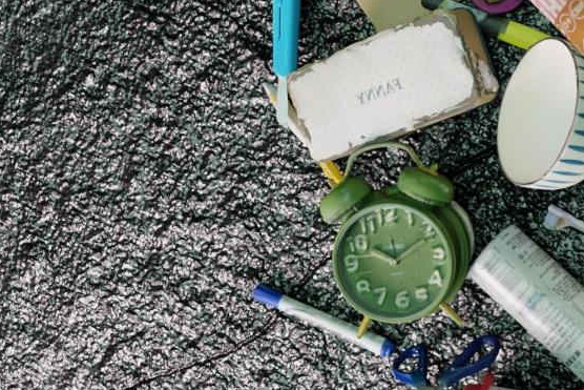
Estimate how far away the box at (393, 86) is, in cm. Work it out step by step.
Edge pixels: (288, 123), (486, 47)
Actual span ≈ 17.8 cm
Apparent span = sqrt((486 - 288)^2 + (123 - 47)^2) = 212 px
Focal length ≈ 960 px
Depth = focal length * actual span / apparent span = 960 * 17.8 / 212 = 80.6 cm
